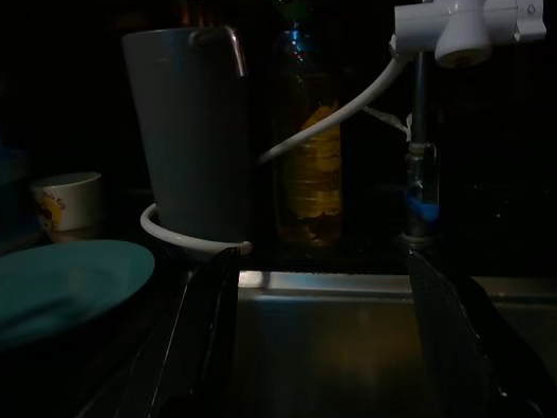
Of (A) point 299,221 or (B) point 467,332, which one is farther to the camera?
(A) point 299,221

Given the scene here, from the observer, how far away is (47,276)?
0.462m

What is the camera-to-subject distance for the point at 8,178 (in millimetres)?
509

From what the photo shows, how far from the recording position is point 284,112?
0.473 meters

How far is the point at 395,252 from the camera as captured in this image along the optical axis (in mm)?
467

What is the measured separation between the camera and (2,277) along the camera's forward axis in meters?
0.455

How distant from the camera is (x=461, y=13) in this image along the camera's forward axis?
247 mm

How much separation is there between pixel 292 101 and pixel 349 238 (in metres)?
0.173

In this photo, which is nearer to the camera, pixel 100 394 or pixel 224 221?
pixel 100 394

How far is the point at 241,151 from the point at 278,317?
0.182m

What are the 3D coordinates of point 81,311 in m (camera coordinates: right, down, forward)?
(-0.181, 0.094, 0.398)

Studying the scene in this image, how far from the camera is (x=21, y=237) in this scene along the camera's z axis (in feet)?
1.762

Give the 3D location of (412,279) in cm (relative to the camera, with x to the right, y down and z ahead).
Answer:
(3.4, 1.8, 10.7)

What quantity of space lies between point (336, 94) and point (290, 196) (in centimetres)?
12.8

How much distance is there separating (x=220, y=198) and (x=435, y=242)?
0.242 meters

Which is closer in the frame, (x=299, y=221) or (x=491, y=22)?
(x=491, y=22)

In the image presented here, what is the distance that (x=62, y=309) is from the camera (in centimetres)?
40.3

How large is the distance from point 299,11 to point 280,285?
11.32 inches

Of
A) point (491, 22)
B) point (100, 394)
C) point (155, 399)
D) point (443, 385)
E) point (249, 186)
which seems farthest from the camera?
point (249, 186)

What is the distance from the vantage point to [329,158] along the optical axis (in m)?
0.471

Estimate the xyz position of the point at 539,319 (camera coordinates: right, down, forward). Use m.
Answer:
(0.248, 0.104, 0.400)

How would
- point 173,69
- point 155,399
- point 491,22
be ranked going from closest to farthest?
point 155,399, point 491,22, point 173,69

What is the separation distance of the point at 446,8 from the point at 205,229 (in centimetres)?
31.3
